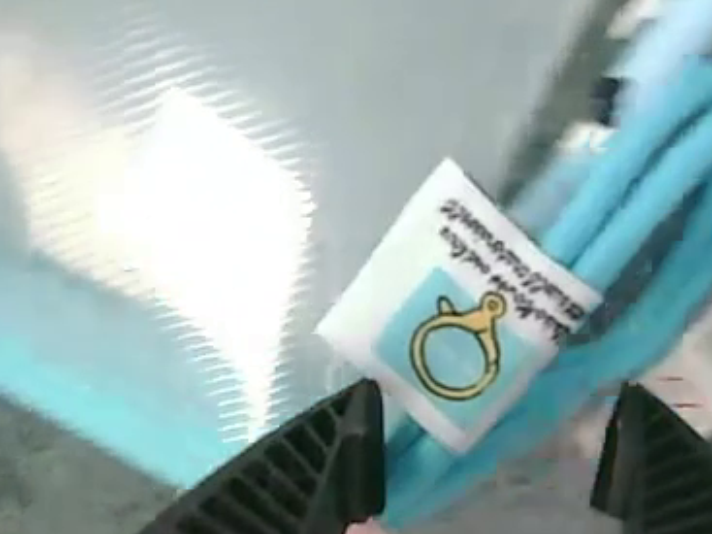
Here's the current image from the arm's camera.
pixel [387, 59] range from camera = 14.3 centimeters
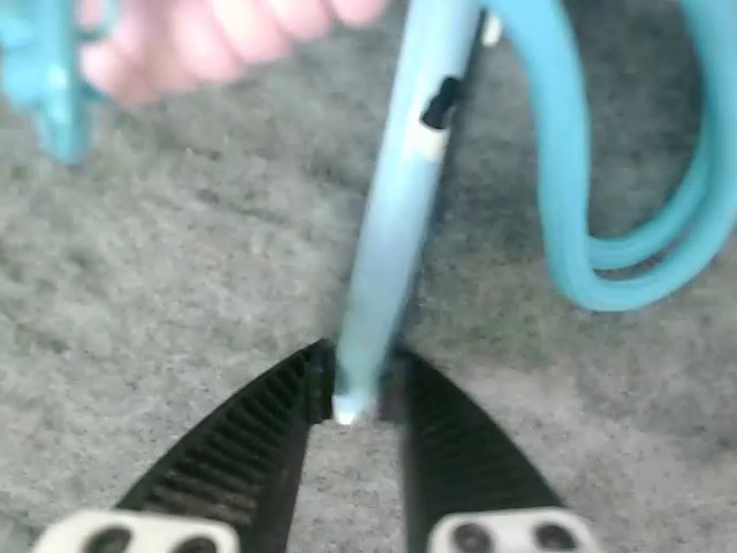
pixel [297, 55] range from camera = 8.7 centimeters
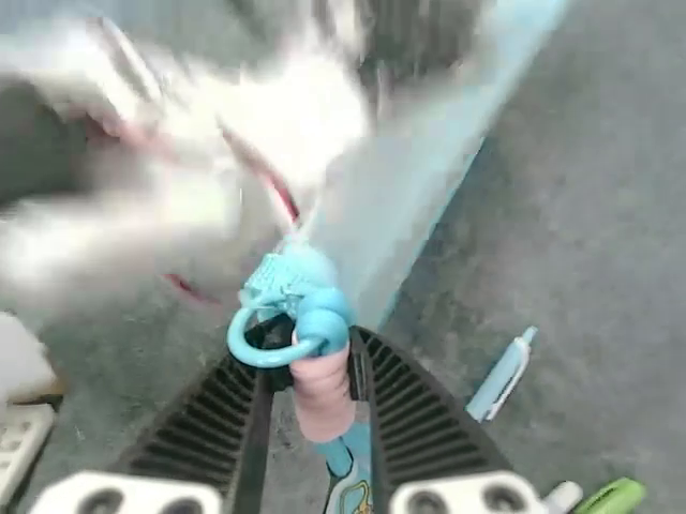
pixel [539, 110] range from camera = 31.4 centimeters
